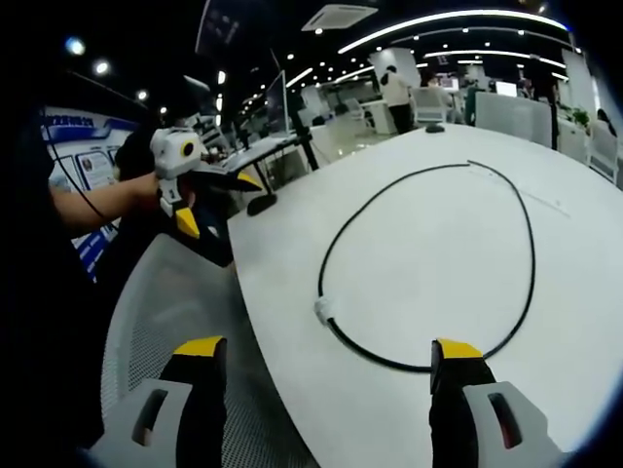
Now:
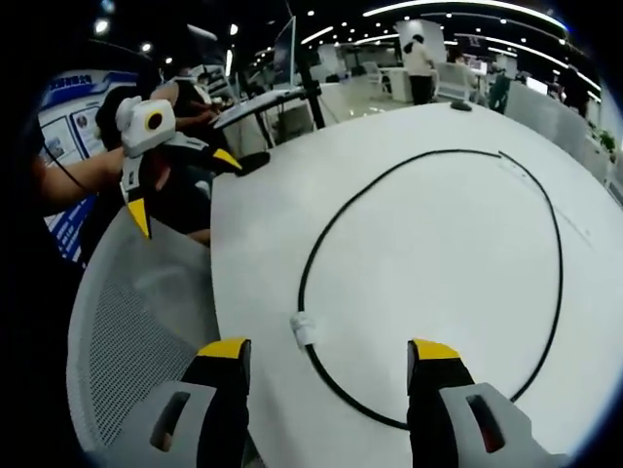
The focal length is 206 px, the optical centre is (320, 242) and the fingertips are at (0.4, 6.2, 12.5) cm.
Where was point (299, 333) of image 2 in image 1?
[322, 311]
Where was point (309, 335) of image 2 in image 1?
[330, 311]
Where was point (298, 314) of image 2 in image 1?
[319, 299]
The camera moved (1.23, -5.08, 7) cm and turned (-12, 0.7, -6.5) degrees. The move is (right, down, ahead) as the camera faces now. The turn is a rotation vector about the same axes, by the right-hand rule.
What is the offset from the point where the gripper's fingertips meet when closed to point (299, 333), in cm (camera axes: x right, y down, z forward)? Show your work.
Match in image 1: (322, 311)
Lens distortion: small
Corrected for the turn = (322, 311) rotated by (12, -0.7, 6.5) degrees = (314, 265)
Disparity in y = 265 - 333 = -68 px
Pixels from centre = 265 - 242 = 23 px
Depth = (focal length · move down - pixels from centre · move ahead) / disparity = (206 · (-5.08) - 23 · 7) / (-68) = (-1046.48 - 161) / (-68) = -1207.48 / (-68) = 17.8 cm
Right of the camera ≈ -2.0 cm
Down from the camera ≈ 8.5 cm
Offset = (right, down, depth) - fingertips = (-2.0, 8.5, 17.8) - (0.4, 6.2, 12.5) = (-2.4, 2.3, 5.3) cm
Between the fingers? no
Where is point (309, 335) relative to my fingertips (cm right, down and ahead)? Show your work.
Match in image 1: (330, 311)
Lens distortion: small
Corrected for the turn = (330, 311) rotated by (12, -0.7, 6.5) degrees = (322, 266)
Disparity in y = 266 - 335 = -69 px
Pixels from centre = 266 - 242 = 24 px
Depth = (focal length · move down - pixels from centre · move ahead) / disparity = (206 · (-5.08) - 24 · 7) / (-69) = (-1046.48 - 168) / (-69) = -1214.48 / (-69) = 17.6 cm
Right of the camera ≈ -1.0 cm
Down from the camera ≈ 8.6 cm
Offset = (right, down, depth) - fingertips = (-1.0, 8.6, 17.6) - (0.4, 6.2, 12.5) = (-1.4, 2.4, 5.1) cm
Between the fingers? no
